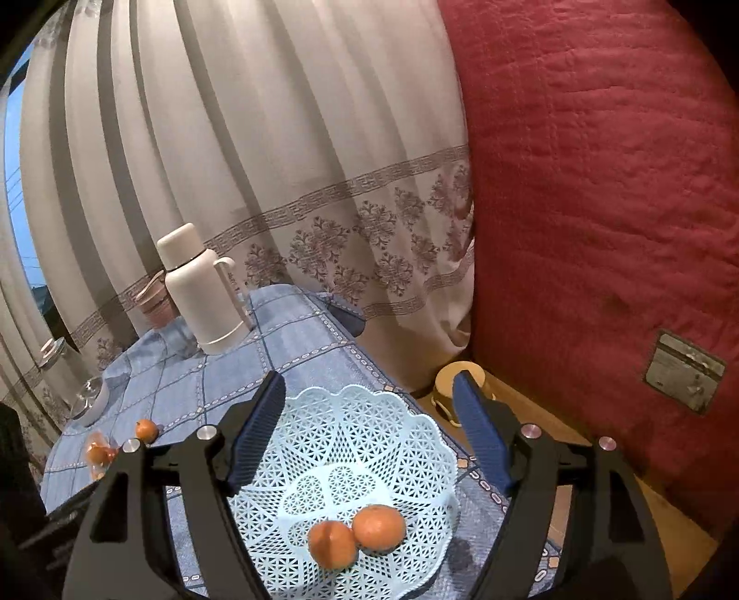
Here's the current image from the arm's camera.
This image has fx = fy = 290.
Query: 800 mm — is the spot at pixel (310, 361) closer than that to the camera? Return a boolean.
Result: True
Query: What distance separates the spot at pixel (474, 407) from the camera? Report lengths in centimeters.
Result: 9 cm
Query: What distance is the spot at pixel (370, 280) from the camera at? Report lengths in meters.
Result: 0.89 m
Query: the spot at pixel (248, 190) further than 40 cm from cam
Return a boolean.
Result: True
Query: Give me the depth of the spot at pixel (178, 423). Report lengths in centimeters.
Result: 34 cm
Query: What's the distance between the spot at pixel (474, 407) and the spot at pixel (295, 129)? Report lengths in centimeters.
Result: 77 cm
